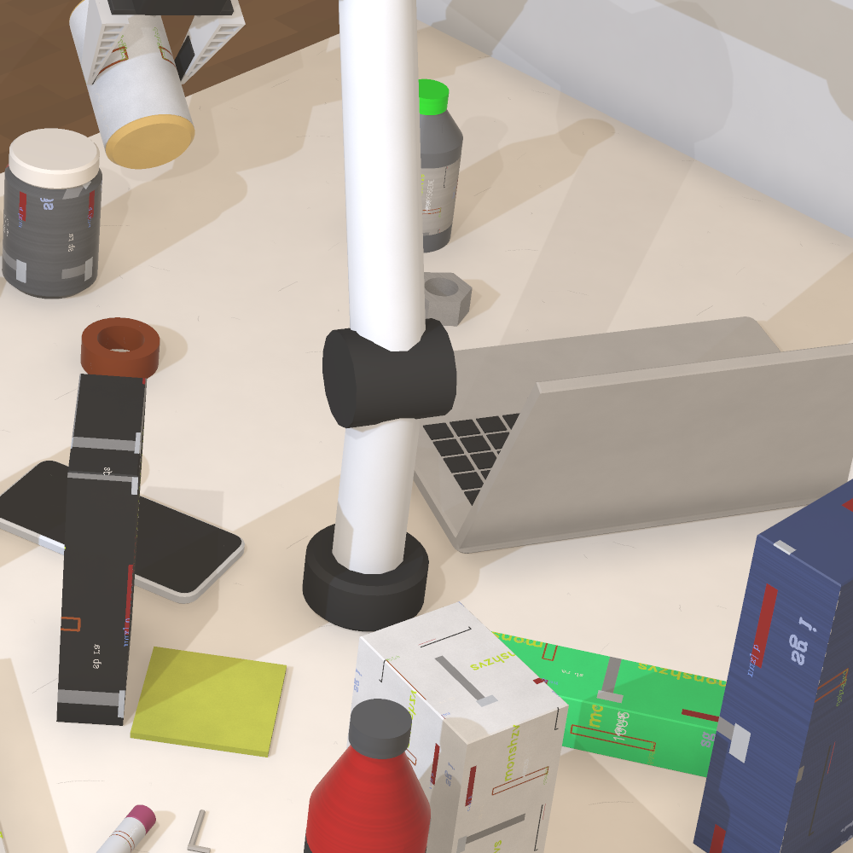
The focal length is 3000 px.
The tile near <209, 702> is farther from the camera than the bottle near <371, 790> by 0.28 metres.
The spot at pixel <326, 6> is farther from the camera than the hex key near <195, 833> by 2.64 metres.
The spot at pixel <138, 109> is farther from the camera than the spot at pixel <103, 405> by 0.46 metres.
The spot at pixel <345, 287> is farther from the camera than the spot at pixel <544, 767> by 0.59 metres.
The spot at pixel <461, 439> has a depth from the camera of 1.98 metres.
In camera coordinates, the spot at pixel <500, 752> has a depth of 1.52 metres.
The distance of the tile near <209, 702> from the bottle near <371, 790> is about 0.30 metres.
